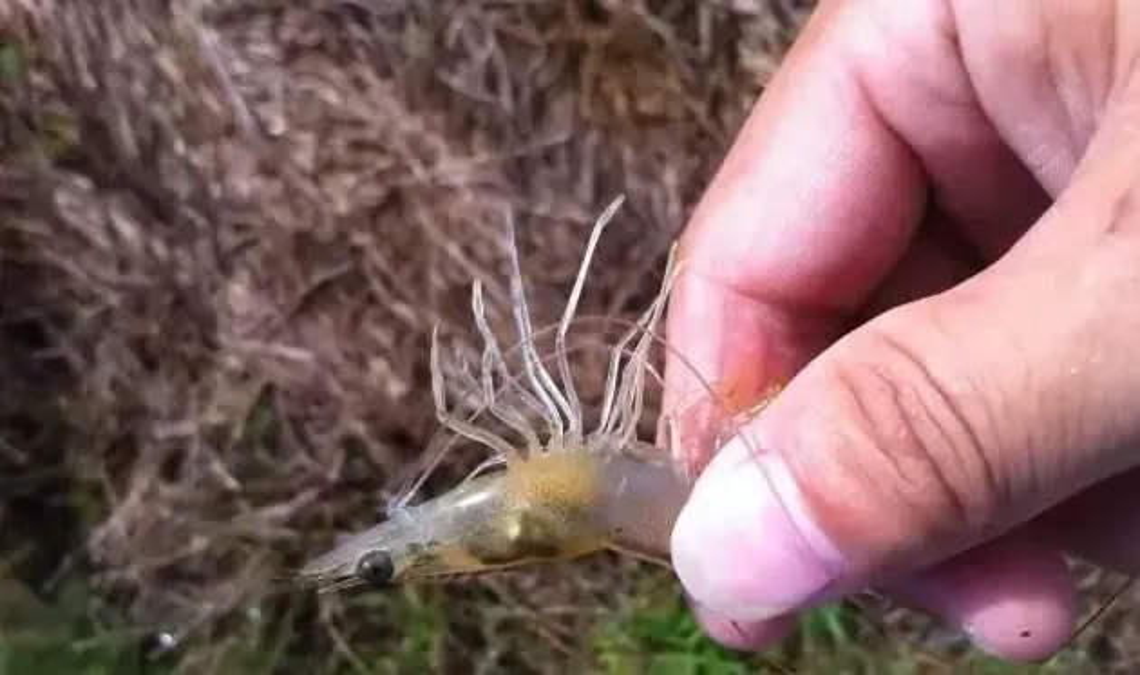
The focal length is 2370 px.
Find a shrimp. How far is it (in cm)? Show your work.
Location: (536, 465)
Opposite edges: (323, 589), (674, 277)
Size in the image = sqrt((674 - 323)**2 + (589 - 277)**2) = 470 px
Actual size ~ 4.4 cm
Depth = focal length * actual size / size in the image = 2370 * 4.4 / 470 = 22.2 cm
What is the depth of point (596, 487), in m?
0.22
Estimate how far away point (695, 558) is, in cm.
21.8
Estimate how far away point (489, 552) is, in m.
0.22
